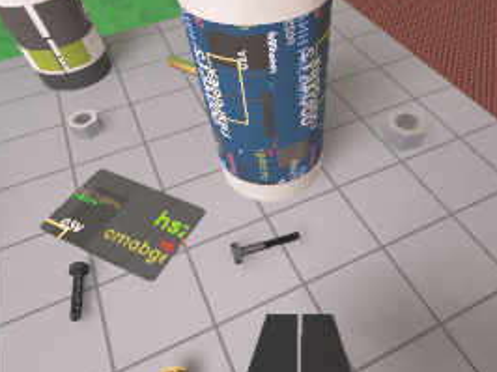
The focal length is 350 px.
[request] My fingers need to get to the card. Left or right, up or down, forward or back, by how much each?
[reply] left: 106 mm / up: 9 mm / forward: 113 mm
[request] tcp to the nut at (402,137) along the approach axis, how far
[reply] about 152 mm
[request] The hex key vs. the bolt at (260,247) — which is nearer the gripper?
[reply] the bolt
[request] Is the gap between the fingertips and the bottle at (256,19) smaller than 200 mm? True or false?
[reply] true
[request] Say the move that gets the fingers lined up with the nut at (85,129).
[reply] left: 153 mm / up: 65 mm
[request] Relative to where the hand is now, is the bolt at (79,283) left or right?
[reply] left
